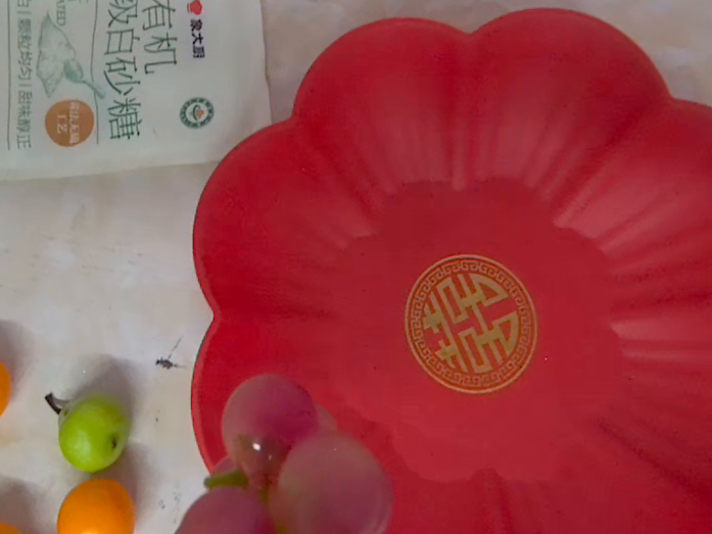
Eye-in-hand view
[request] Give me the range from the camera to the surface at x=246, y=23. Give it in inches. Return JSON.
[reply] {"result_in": 13.7}
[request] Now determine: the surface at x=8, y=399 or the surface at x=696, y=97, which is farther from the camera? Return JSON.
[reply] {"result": "surface at x=696, y=97"}
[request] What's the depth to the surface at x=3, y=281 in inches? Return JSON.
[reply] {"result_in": 13.0}
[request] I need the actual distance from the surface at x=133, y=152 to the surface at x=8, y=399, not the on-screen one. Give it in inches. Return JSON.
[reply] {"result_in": 5.0}
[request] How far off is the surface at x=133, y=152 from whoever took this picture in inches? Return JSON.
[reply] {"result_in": 13.3}
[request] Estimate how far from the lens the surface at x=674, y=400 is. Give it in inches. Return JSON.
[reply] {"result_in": 12.5}
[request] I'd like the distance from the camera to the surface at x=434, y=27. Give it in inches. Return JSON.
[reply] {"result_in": 12.0}
